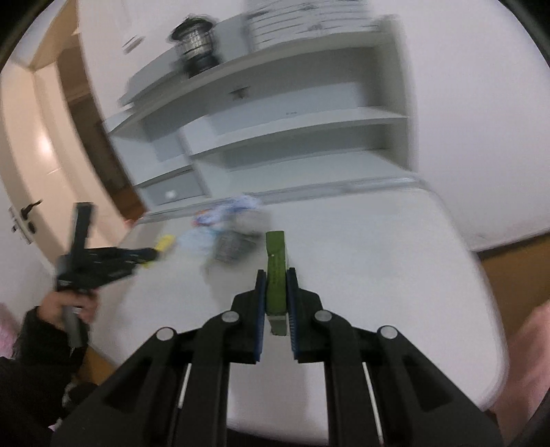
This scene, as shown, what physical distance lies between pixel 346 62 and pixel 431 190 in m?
0.343

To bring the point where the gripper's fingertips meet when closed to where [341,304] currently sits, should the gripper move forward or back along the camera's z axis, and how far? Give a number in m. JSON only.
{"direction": "forward", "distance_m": 0.092}

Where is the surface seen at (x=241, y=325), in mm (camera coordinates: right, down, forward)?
(-15, 41, 80)

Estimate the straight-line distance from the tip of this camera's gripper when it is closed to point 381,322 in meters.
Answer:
0.140

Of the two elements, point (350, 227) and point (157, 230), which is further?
point (157, 230)

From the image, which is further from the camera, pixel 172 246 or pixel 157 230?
pixel 157 230

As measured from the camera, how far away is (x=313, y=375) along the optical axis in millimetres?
167

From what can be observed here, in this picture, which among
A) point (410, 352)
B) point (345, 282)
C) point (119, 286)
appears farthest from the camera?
point (119, 286)

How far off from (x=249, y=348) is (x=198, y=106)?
1.985 feet

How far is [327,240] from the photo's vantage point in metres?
0.306

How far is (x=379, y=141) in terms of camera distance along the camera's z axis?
48.4 centimetres

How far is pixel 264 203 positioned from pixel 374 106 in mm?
362

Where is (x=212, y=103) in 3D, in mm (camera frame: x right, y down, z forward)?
(-176, -325, 486)

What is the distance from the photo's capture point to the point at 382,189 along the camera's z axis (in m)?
0.361

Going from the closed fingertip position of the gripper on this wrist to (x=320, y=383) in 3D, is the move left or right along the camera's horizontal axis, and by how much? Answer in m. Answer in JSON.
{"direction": "right", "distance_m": 0.039}

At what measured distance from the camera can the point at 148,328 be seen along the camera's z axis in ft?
0.831

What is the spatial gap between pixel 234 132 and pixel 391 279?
0.482 m

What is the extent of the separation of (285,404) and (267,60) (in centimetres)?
59.1

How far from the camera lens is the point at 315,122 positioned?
1.251 ft

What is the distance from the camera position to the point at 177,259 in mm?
368

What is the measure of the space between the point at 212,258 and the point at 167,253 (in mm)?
126

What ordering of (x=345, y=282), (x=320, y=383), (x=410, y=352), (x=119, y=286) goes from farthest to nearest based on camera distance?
(x=119, y=286), (x=345, y=282), (x=320, y=383), (x=410, y=352)

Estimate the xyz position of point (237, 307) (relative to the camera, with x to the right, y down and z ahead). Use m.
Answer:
(-0.019, 0.038, 0.091)

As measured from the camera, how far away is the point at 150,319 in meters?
0.266

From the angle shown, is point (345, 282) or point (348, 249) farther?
point (348, 249)

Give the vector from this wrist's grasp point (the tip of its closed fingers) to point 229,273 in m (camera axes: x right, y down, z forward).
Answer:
(-0.073, 0.037, 0.178)

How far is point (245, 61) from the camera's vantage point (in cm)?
31.8
